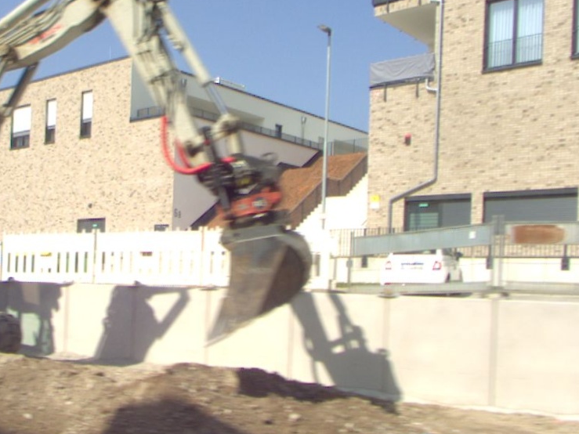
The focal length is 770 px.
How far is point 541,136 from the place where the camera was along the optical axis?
27.9 m

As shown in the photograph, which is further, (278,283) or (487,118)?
(487,118)

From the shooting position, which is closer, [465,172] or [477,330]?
[477,330]

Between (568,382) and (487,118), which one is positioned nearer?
(568,382)

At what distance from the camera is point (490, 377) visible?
7.78 metres

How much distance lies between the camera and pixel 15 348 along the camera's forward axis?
842cm

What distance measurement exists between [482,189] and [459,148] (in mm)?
1682

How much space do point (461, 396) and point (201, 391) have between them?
2.81 metres

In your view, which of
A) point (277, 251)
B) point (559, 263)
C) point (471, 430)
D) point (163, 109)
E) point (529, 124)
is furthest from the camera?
point (529, 124)

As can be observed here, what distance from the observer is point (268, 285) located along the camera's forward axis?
6210mm

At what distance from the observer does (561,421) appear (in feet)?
24.4

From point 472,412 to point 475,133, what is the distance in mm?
22497

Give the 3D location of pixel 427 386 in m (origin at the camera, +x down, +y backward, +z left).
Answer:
(1.62, -7.96, -1.32)

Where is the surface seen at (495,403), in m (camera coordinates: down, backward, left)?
(1.71, -7.72, -1.89)

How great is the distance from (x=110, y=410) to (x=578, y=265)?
62.3ft

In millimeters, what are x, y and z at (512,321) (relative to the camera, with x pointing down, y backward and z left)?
(963, -7789, -2033)

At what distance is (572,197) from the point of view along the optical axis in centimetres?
2735

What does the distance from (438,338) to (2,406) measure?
14.0 feet

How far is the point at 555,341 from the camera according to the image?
25.1ft

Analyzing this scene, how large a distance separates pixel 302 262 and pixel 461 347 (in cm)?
236

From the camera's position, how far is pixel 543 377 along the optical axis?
25.1 ft

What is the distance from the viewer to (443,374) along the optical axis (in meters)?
7.91

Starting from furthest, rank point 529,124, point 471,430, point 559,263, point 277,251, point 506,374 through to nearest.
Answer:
point 529,124 > point 559,263 > point 506,374 > point 471,430 > point 277,251
